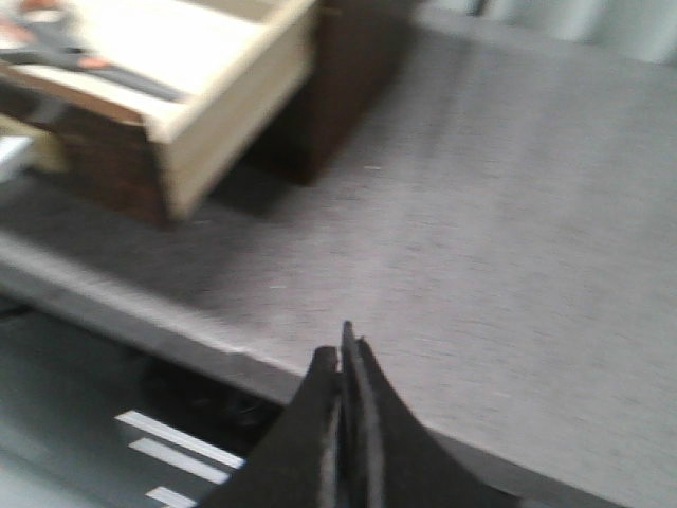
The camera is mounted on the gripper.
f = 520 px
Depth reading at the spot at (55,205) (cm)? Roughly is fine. 43
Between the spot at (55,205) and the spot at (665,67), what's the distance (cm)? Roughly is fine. 76
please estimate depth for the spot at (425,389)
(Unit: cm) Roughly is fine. 35
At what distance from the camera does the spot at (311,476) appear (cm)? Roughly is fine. 7
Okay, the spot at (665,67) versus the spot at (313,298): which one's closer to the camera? spot at (313,298)
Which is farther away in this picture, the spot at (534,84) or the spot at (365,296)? spot at (534,84)
